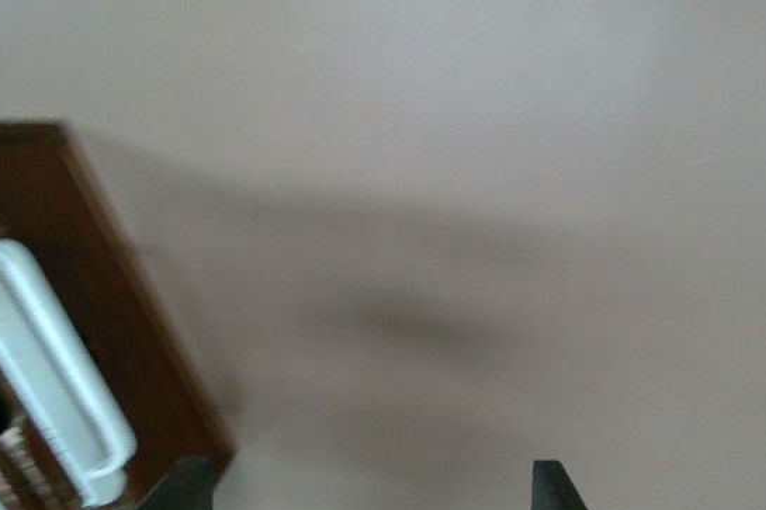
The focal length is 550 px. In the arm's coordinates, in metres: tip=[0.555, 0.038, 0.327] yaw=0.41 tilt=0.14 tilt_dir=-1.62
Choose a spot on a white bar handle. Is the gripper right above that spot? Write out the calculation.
White bar handle: pixel (45, 364)
Going straight down, the gripper lands at: (416, 213)
Offset right in the image: about -0.250 m
Offset up in the image: about -0.073 m
Image right, in the arm's axes = (cos(yaw), sin(yaw)) = (cos(0.41), sin(0.41)) = (0.917, 0.399)
Image up, in the arm's axes = (-sin(yaw), cos(yaw)) = (-0.399, 0.917)
Move = offset right * image right + offset up * image up = -0.250 * (0.917, 0.399) + (-0.073) * (-0.399, 0.917) = (-0.200, -0.167) m
Goal = tip + move = (0.555, 0.038) + (-0.200, -0.167) = (0.355, -0.129) m
Distance to move = sqrt((-0.200)^2 + (-0.167)^2) = 0.261 m
Lined up (within 0.02 m)? 0.261 >= 0.02, so no
